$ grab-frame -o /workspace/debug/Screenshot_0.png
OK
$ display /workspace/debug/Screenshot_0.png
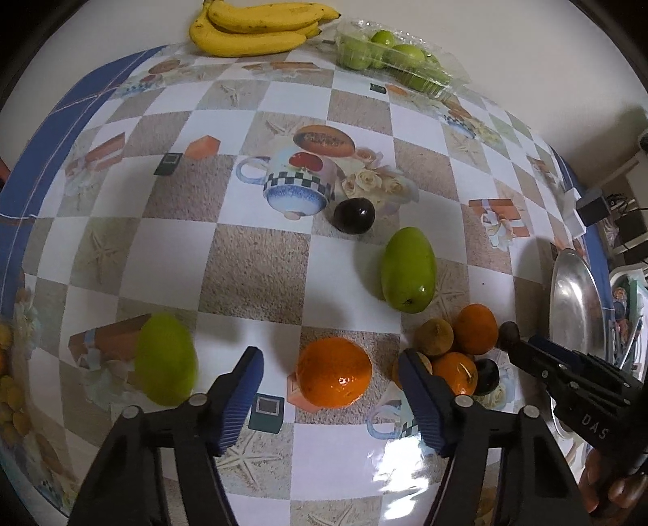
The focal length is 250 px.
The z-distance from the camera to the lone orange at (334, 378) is 11.5 centimetres.
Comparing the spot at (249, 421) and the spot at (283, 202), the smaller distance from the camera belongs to the spot at (249, 421).
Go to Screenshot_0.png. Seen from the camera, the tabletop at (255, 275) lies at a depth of 15.4 centimetres.
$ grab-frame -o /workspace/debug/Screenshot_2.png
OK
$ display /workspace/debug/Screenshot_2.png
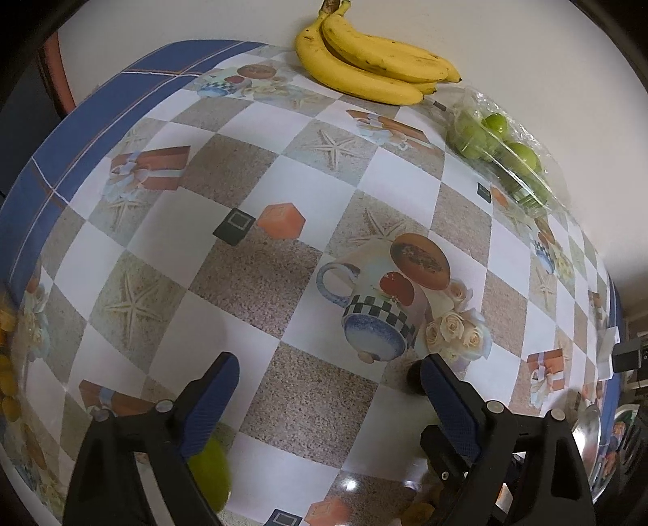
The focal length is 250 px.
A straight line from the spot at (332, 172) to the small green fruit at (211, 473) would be 21.7 centimetres long.
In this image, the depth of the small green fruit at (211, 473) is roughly 8.7 centimetres.
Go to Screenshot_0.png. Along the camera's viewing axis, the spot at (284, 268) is 15.9 centimetres out.
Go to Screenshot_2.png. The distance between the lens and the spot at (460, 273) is 18.1 centimetres.
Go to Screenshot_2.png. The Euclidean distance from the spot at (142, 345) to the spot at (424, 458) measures 20.4 centimetres.
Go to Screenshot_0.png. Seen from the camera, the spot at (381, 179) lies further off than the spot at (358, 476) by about 5.8 centimetres.
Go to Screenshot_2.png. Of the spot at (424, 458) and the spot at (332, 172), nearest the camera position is the spot at (424, 458).
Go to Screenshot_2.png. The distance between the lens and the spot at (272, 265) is 15.3 centimetres.
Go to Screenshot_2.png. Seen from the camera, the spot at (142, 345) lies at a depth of 12.2 centimetres.
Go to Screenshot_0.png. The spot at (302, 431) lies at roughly 13.6 centimetres from the camera.
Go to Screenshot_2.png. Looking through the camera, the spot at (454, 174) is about 21.6 centimetres away.
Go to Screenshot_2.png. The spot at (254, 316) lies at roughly 14.3 centimetres from the camera.
